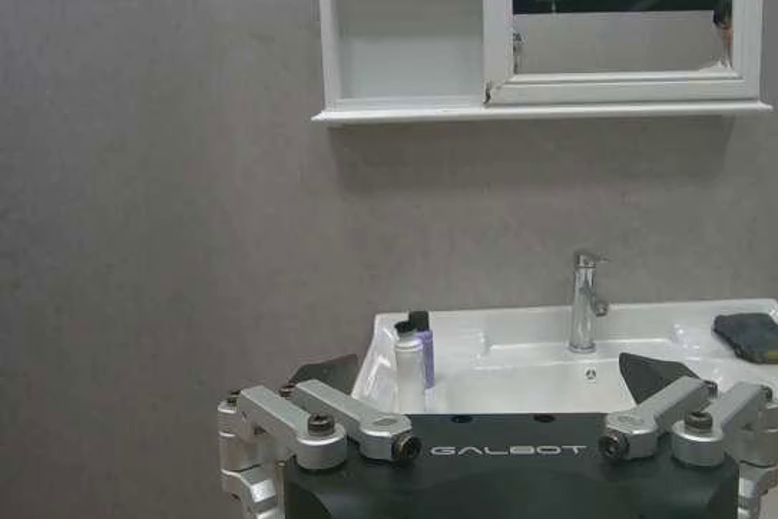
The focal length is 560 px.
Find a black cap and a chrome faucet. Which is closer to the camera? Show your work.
Black cap: at (424, 314), depth ≈ 88.5 cm
Chrome faucet: at (591, 306), depth ≈ 100.1 cm
Comparison: 88.5 < 100.1
Answer: black cap
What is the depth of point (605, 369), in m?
1.002
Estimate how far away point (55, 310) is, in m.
1.076
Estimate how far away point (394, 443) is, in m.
0.120
